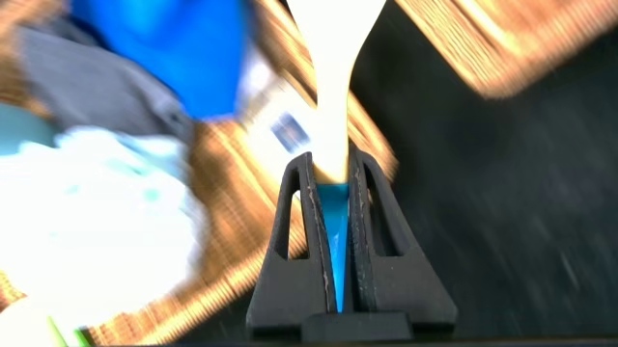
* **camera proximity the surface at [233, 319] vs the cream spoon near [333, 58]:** The cream spoon near [333, 58].
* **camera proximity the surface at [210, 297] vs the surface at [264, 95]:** The surface at [210, 297].
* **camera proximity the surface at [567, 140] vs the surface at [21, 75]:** The surface at [567, 140].
